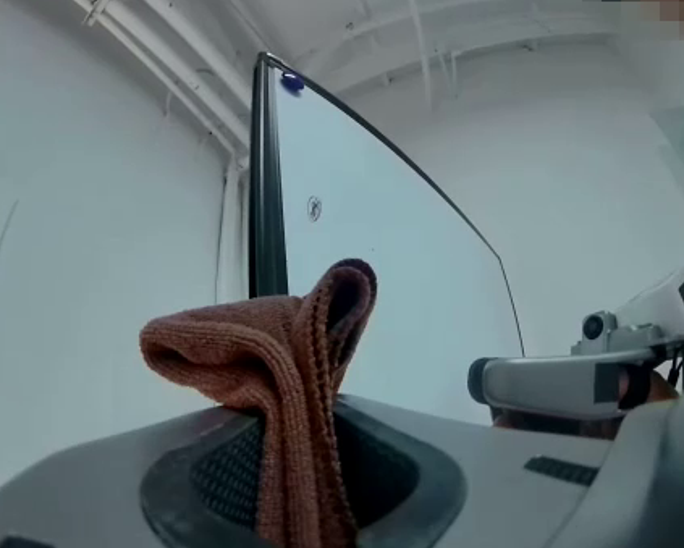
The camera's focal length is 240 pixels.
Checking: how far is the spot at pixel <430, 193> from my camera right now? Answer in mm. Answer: The camera is 477 mm from the spot at pixel <430, 193>.
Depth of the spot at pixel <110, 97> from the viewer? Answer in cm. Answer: About 68.3 cm from the camera.
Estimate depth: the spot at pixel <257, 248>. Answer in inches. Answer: It's 5.3 in away.
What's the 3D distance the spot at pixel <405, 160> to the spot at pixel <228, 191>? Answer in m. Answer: Around 1.347 m.
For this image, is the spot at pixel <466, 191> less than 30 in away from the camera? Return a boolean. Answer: False
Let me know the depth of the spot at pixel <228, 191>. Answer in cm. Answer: I'd say 142.4 cm.
